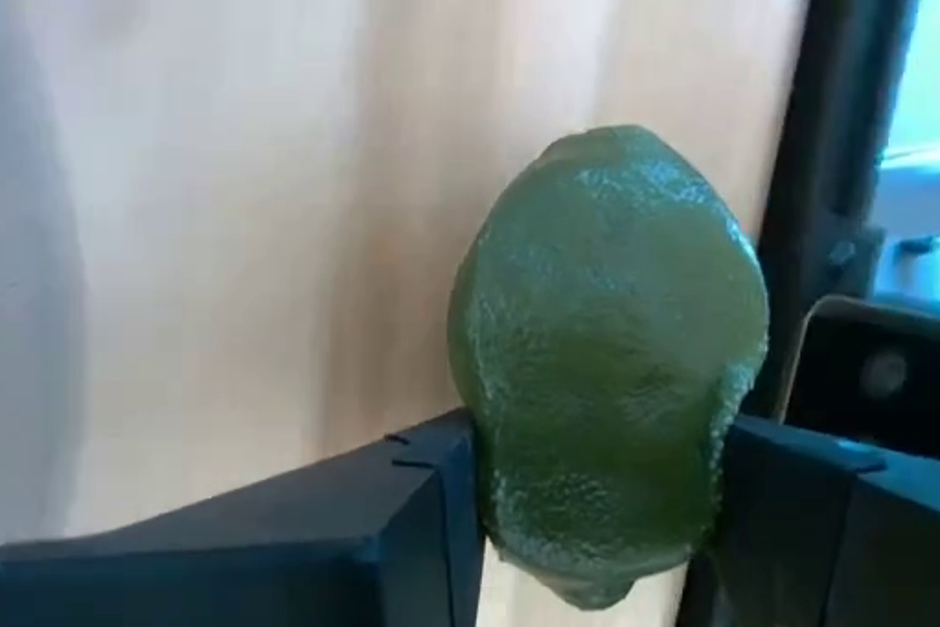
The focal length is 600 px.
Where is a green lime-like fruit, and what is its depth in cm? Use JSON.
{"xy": [611, 357], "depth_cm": 8.7}
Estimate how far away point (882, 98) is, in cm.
15.3
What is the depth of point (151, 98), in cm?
9.9
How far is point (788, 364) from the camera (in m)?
0.145
